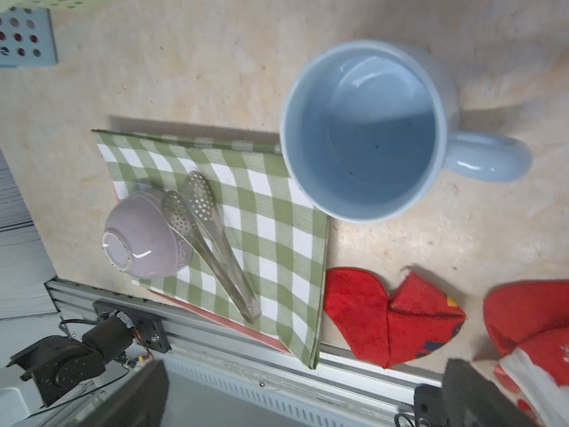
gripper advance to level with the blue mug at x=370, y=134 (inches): 6.3
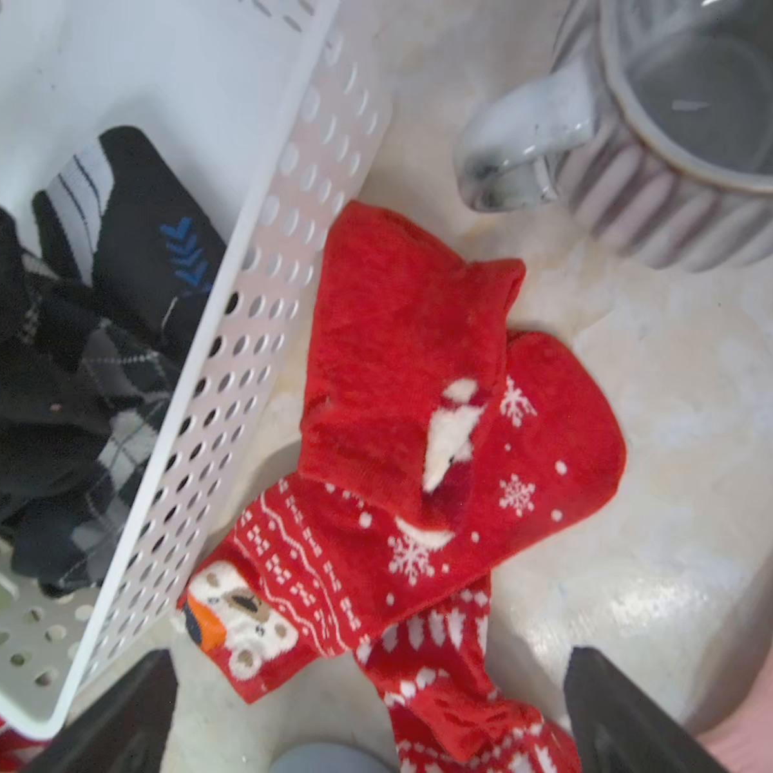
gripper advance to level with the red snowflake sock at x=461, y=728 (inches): 1.9
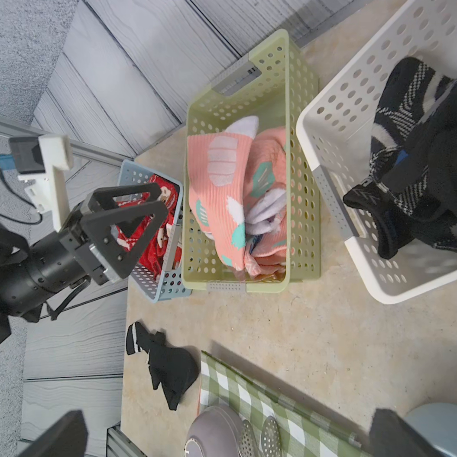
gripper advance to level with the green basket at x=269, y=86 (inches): 16.9
